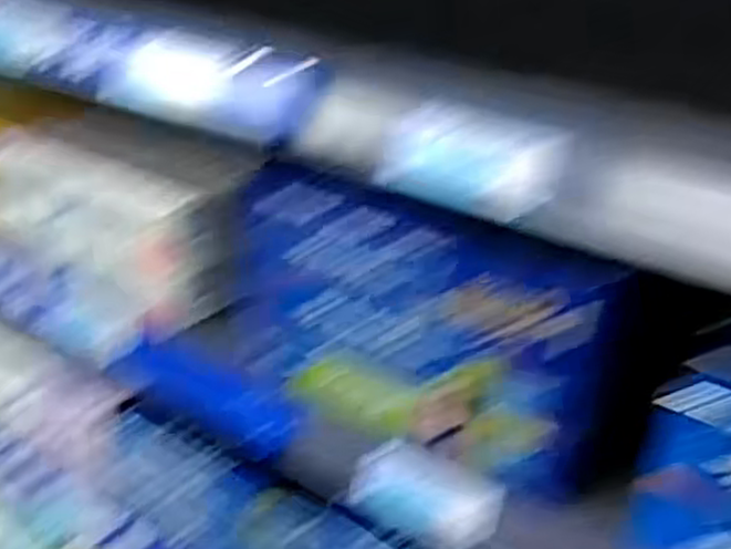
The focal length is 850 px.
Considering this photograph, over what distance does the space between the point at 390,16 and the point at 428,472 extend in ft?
1.71

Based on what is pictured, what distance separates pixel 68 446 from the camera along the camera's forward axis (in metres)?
0.77

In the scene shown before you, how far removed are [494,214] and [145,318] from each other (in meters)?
0.34

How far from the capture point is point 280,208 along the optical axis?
0.54 metres

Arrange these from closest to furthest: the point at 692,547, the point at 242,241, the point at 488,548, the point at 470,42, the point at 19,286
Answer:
the point at 692,547 < the point at 488,548 < the point at 242,241 < the point at 19,286 < the point at 470,42

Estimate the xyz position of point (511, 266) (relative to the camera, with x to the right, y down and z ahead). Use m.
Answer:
(0.081, -0.005, 0.472)

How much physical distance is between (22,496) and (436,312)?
22.40 inches

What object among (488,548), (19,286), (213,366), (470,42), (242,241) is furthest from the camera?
(470,42)

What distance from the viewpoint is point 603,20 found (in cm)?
79.6

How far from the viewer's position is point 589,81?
0.82 meters

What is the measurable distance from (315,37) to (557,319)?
533mm

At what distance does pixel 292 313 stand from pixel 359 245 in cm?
7.7

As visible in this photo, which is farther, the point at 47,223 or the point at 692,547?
the point at 47,223

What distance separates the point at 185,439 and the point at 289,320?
0.20 meters

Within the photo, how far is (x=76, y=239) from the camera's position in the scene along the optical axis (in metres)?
0.68

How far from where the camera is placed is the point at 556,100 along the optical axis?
85.0cm

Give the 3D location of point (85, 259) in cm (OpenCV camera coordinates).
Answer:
(-22.8, -1.2, 68.3)

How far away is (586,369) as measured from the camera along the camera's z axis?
46.9 centimetres

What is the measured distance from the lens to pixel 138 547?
2.519ft

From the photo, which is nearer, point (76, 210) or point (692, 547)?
point (692, 547)

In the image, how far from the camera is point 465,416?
0.51 meters

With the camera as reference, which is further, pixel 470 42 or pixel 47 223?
pixel 470 42

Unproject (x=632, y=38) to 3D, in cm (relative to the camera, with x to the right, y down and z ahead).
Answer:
(24.7, -21.9, 78.8)
